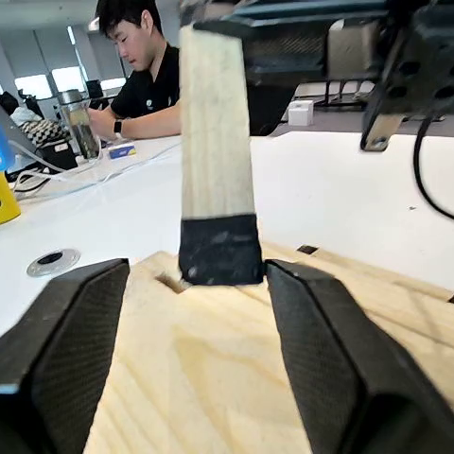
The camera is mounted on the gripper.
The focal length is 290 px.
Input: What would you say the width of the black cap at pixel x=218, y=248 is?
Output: About 0.031 meters.
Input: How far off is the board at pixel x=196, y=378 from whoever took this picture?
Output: About 0.152 meters.
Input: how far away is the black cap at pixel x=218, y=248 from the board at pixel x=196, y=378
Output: About 0.081 meters.
